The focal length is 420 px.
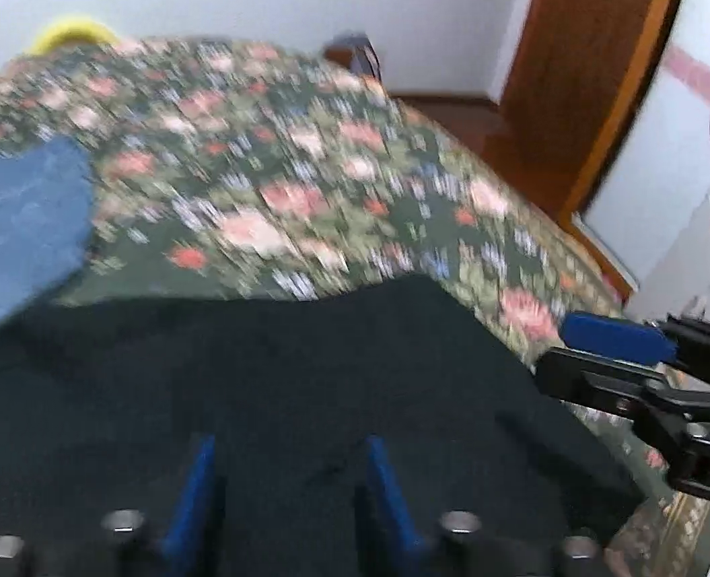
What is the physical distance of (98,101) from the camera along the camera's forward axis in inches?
17.52

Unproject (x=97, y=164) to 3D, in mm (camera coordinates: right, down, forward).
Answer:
(-262, -140, 362)

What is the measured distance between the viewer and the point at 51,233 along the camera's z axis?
0.268 metres

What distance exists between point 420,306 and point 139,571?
21.8 cm

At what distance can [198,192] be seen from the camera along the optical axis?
1.048 ft

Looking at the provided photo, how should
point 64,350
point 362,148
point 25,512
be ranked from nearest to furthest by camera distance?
point 25,512 → point 64,350 → point 362,148

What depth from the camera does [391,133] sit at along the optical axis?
0.480 metres

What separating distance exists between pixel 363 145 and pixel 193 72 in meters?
0.314

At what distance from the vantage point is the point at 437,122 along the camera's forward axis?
74.21 inches

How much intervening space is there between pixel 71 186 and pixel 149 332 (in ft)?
0.833

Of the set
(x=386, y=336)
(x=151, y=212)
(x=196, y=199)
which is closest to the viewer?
(x=386, y=336)

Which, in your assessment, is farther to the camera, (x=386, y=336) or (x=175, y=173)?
(x=175, y=173)

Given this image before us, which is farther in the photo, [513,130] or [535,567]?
[513,130]

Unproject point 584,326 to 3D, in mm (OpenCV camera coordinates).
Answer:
(112, 15, 178)

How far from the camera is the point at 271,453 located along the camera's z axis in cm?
15.0

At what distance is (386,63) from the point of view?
1.744 metres

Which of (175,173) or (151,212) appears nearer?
(151,212)

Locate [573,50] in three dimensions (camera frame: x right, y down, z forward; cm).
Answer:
(113.4, -121.5, 162.2)

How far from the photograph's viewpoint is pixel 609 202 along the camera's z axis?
1.247 metres

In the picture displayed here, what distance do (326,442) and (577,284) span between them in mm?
345

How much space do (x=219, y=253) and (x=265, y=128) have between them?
9.67 inches

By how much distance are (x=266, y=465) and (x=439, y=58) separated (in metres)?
2.180

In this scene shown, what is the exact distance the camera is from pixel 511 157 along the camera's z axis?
1823 millimetres
